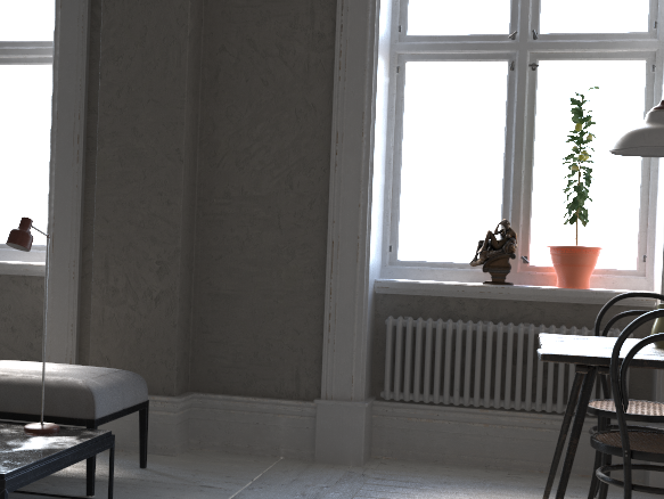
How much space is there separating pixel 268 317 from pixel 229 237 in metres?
0.45

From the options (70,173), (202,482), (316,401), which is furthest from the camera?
(70,173)

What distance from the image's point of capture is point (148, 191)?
497 centimetres

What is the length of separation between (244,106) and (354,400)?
5.14ft

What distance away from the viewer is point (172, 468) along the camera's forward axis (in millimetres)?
4644

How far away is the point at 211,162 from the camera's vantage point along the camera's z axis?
512 centimetres

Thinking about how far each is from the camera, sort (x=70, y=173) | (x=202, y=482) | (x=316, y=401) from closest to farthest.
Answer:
(x=202, y=482)
(x=316, y=401)
(x=70, y=173)

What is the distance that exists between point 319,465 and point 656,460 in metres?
2.00

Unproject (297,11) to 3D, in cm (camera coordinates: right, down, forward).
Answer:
(-17, -118, 503)

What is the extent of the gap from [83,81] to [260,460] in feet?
7.07

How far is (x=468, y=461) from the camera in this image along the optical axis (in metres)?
5.04

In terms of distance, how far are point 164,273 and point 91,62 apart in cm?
122

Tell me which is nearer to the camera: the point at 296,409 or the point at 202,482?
the point at 202,482

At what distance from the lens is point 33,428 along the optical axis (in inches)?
152

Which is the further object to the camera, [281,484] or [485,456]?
[485,456]

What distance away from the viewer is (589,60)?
5142 millimetres

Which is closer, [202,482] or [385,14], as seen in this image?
[202,482]

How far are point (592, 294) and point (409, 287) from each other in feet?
2.88

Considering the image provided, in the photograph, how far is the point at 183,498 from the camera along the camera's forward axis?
4.11 meters

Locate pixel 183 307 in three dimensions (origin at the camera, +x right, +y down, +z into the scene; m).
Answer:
(-0.74, 0.29, 5.02)

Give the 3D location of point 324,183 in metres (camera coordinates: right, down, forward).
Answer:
(-0.04, -0.32, 5.00)

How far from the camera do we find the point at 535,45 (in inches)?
203

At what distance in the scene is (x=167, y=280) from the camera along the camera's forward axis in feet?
16.2
